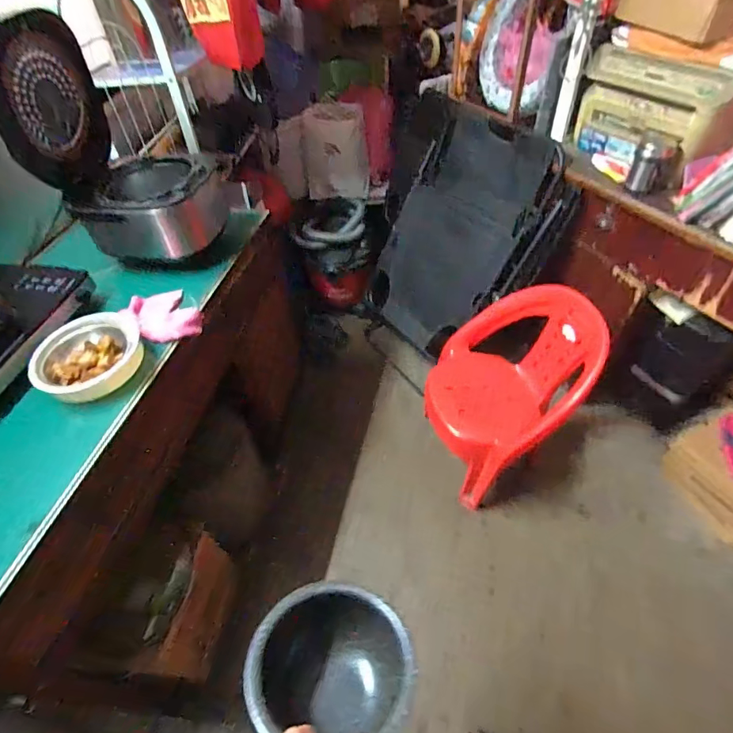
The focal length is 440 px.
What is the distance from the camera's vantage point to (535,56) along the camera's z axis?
1.755 meters

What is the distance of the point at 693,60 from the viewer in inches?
47.34

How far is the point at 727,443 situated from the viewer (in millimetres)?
1468

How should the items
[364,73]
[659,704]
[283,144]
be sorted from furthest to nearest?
[364,73], [283,144], [659,704]

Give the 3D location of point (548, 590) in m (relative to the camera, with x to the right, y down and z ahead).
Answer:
(0.551, 0.686, 1.366)

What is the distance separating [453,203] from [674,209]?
28.67 inches

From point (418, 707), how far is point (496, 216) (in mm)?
1540

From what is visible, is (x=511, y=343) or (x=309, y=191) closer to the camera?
(x=511, y=343)

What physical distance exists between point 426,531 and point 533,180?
1.205m

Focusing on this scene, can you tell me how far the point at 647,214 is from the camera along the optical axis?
1252 millimetres

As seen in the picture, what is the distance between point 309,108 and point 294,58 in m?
0.223

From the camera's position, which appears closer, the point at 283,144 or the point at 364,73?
the point at 283,144

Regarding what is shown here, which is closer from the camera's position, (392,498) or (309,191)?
(392,498)

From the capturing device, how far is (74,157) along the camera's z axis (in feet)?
3.624

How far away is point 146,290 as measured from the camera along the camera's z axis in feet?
3.880

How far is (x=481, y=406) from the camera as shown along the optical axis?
1.444 m

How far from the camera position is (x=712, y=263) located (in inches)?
46.64

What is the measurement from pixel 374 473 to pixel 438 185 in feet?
3.740

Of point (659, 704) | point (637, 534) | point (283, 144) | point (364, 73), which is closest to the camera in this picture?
point (659, 704)

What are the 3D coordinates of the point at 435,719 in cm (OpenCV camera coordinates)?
(18.4, 95.1, 118.6)

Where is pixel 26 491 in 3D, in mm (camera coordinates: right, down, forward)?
(-754, 279, 948)

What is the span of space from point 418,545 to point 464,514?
7.58 inches

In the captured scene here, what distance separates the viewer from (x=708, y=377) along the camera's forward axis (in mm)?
1496
